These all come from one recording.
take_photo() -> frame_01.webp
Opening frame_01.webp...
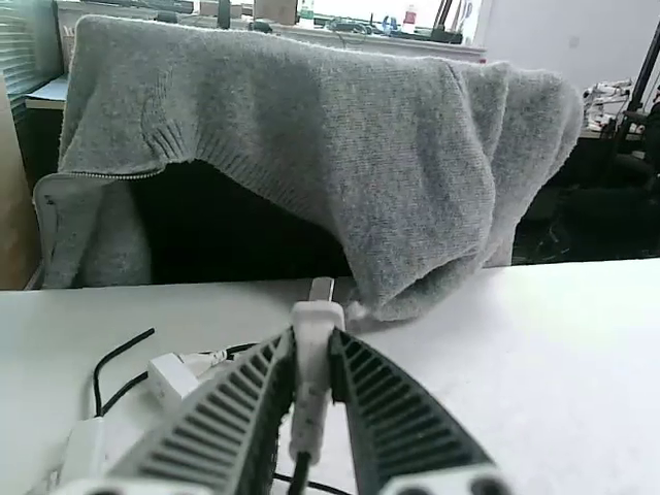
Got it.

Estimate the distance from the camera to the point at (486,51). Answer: Around 285.3 cm
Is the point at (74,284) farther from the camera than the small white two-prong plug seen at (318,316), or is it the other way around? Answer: The point at (74,284)
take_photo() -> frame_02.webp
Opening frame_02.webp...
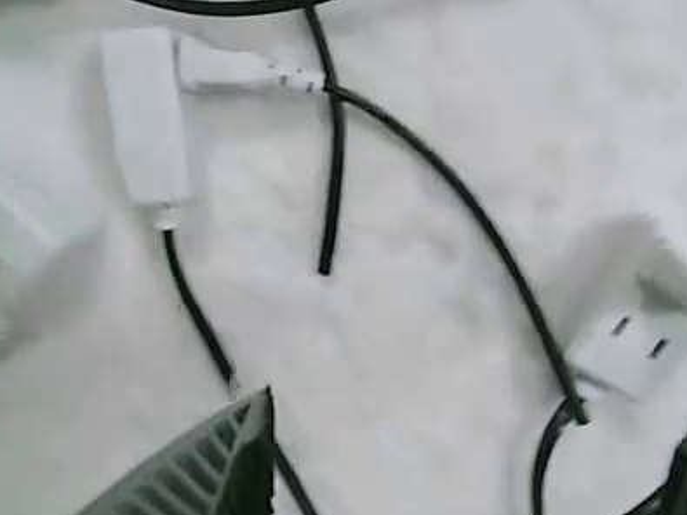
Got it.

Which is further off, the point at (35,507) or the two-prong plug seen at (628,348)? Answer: The point at (35,507)
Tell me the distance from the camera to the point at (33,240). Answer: Around 26.8 cm
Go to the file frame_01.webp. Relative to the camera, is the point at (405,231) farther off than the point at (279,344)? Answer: Yes
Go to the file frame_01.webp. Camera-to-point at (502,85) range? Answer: Around 41.7 cm
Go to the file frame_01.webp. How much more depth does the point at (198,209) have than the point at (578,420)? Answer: Around 15.1 cm
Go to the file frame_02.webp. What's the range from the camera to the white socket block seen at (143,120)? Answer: Around 24.7 cm
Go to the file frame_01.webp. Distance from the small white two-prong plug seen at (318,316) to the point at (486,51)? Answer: Around 314.1 cm
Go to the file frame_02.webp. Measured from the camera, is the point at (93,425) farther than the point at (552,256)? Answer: Yes
